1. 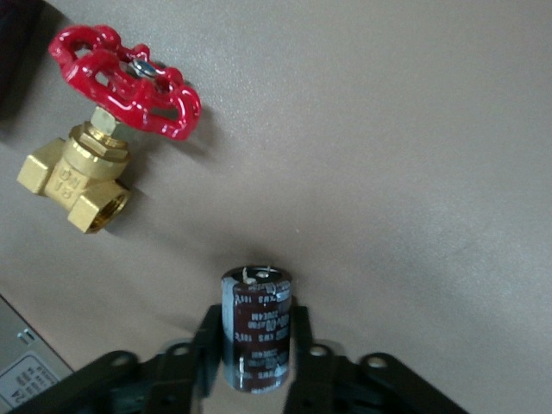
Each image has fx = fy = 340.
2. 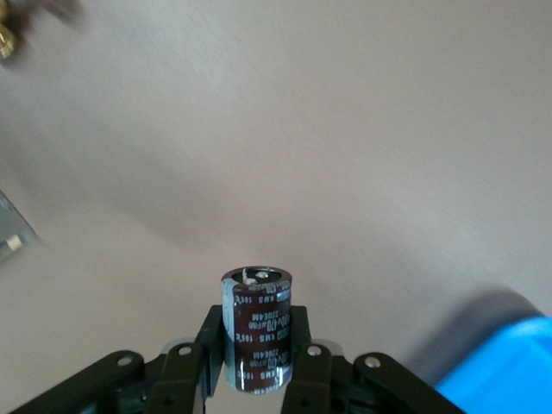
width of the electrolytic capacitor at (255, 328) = 3 cm
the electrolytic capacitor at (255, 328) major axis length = 5 cm
